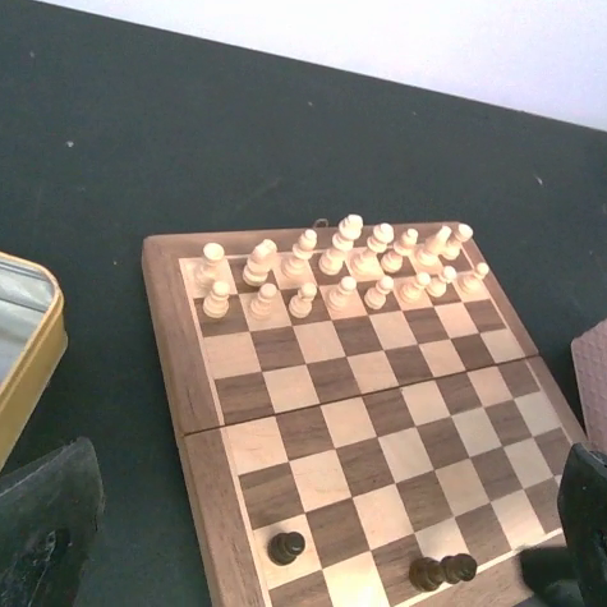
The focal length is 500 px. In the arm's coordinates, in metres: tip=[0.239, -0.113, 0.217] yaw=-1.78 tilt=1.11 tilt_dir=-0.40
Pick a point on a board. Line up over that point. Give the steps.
Board: at (329, 422)
Spot straight below the gripper: (188, 595)
Offset right in the picture ≈ 0.067 m
Offset up in the picture ≈ 0.095 m
Picture right, in the arm's axes = (cos(yaw), sin(yaw)) = (cos(-1.78), sin(-1.78)) = (-0.208, -0.978)
Picture up, in the arm's axes = (-sin(yaw), cos(yaw)) = (0.978, -0.208)
Move = offset right × picture right + offset up × picture up = 0.067 × (-0.208, -0.978) + 0.095 × (0.978, -0.208) = (0.079, -0.085) m
Target = tip + move = (0.239, -0.113) + (0.079, -0.085) = (0.318, -0.198) m
Distance to move = √(0.079² + (-0.085)²) = 0.116 m
Already lined up (within 0.02 m)? 0.116 ≥ 0.02, so no
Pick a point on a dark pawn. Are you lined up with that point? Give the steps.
Dark pawn: at (285, 546)
Spot straight below the gripper: (188, 595)
Offset right in the picture ≈ 0.037 m
Offset up in the picture ≈ 0.018 m
Picture right, in the arm's axes = (cos(yaw), sin(yaw)) = (cos(-1.78), sin(-1.78)) = (-0.208, -0.978)
Picture up, in the arm's axes = (-sin(yaw), cos(yaw)) = (0.978, -0.208)
Move = offset right × picture right + offset up × picture up = 0.037 × (-0.208, -0.978) + 0.018 × (0.978, -0.208) = (0.010, -0.040) m
Target = tip + move = (0.239, -0.113) + (0.010, -0.040) = (0.249, -0.153) m
Distance to move = √(0.010² + (-0.040)²) = 0.041 m
Lined up (within 0.02 m)? 0.041 ≥ 0.02, so no
